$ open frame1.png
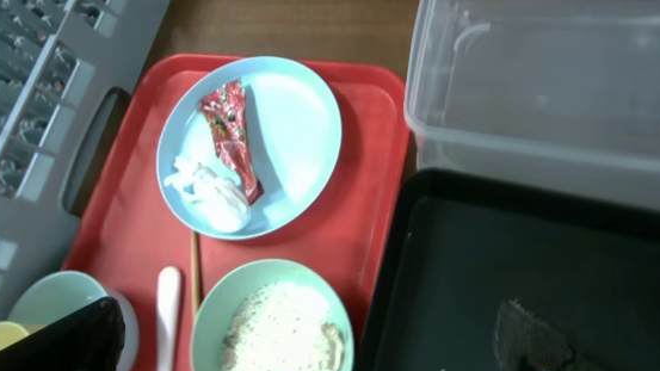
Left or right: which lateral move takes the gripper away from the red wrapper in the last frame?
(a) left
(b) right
b
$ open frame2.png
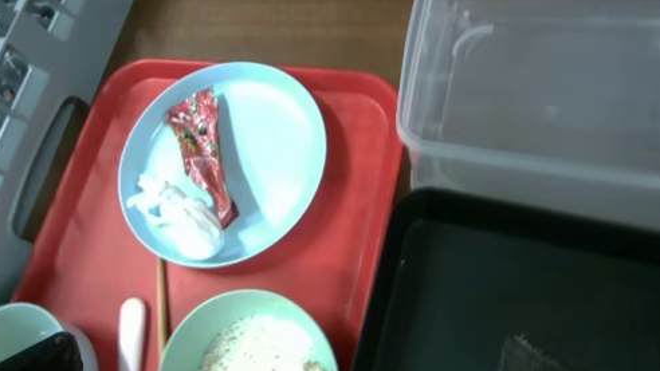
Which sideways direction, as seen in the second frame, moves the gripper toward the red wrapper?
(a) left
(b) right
a
